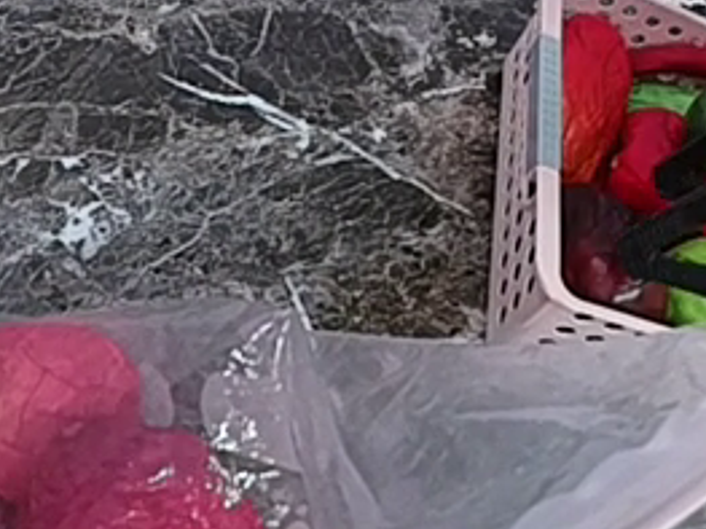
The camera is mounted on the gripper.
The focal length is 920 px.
I want to know how far the spot at (237, 106) is from the camera. (Unit: centimeters) A rough figure will do. Spell it out.

Forty-five centimetres

Find the distance between the spot at (455, 165) and the spot at (336, 331). (Unit: centimeters) A rough figure will do. Spell it out.

Twelve centimetres

How far back from the lens is the spot at (455, 165)? (Unit: centimeters) A rough figure will do. Spell it out.

Forty-eight centimetres

